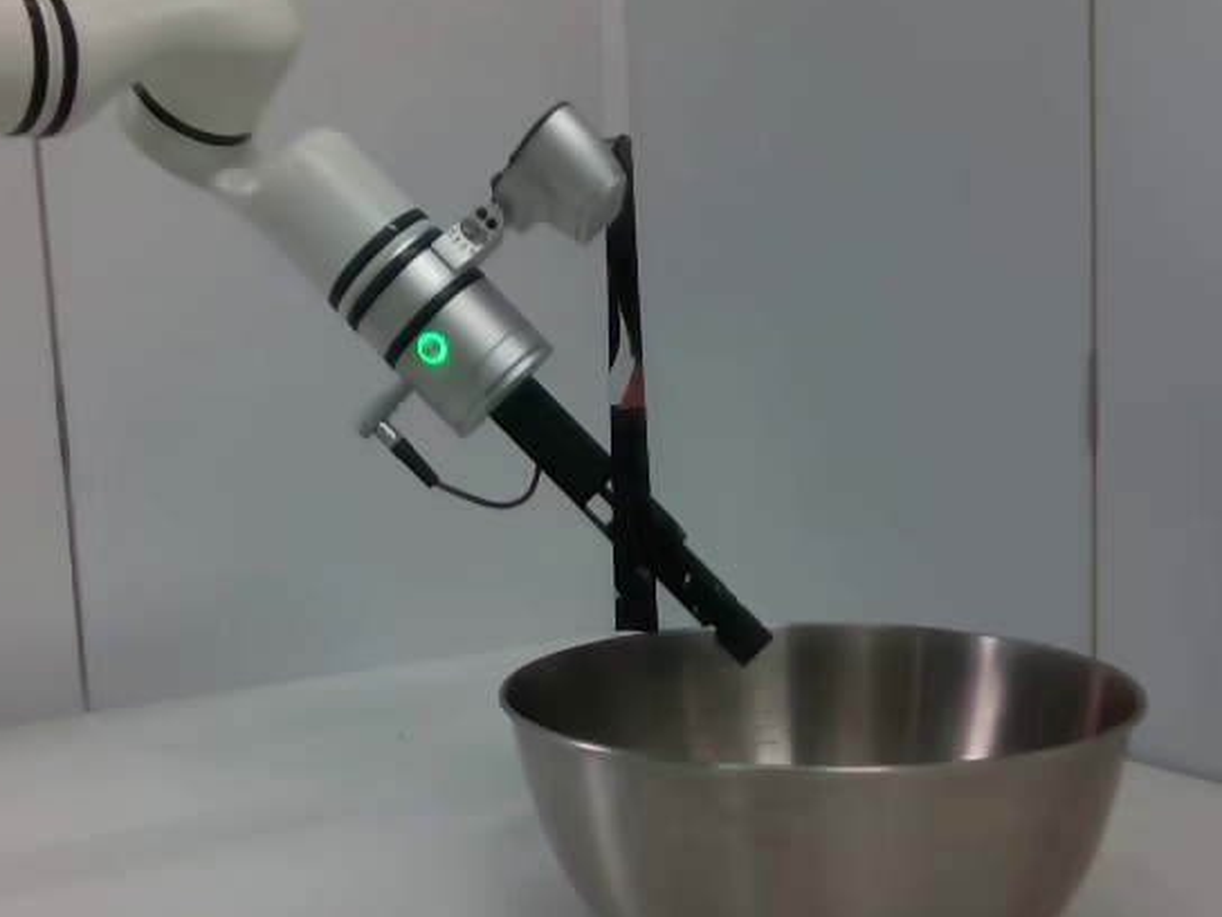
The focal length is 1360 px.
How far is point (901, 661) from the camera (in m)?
0.557
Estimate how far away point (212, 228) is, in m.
0.879
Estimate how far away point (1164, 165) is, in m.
0.625
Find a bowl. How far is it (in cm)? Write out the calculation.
Location: (841, 843)
Edge pixels: (540, 812), (1108, 812)
Apparent span = 1108 - 540 = 568 px
Actual span ~ 18.1 cm
Depth = focal length * actual span / apparent span = 1360 * 18.1 / 568 = 43.3 cm
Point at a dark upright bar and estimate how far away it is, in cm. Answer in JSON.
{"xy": [632, 371], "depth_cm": 105.0}
